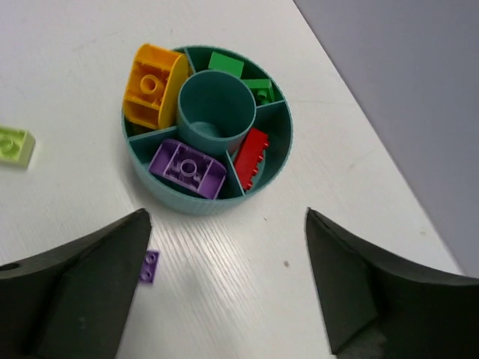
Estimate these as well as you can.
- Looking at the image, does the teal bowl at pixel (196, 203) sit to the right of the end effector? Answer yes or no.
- no
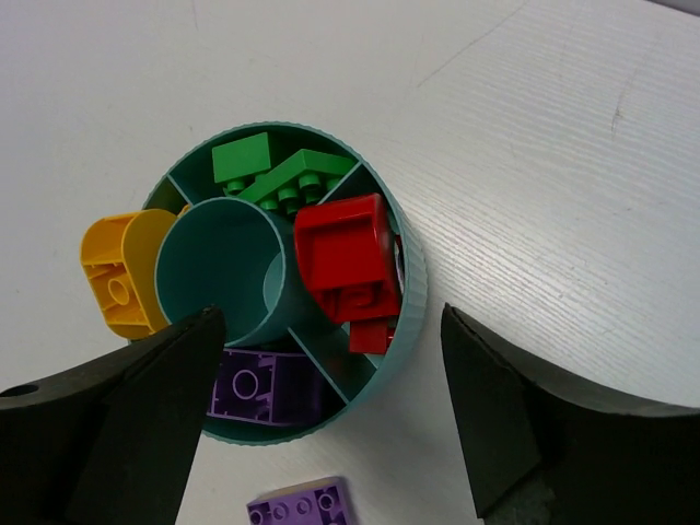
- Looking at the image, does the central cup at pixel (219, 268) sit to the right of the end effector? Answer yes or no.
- no
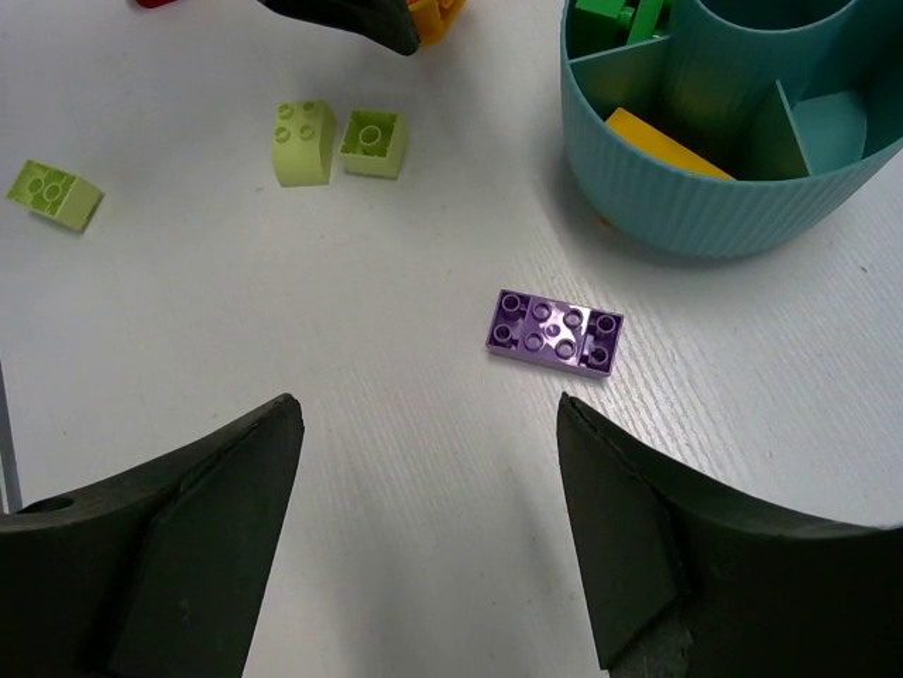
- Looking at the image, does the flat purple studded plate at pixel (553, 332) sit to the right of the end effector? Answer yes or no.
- yes
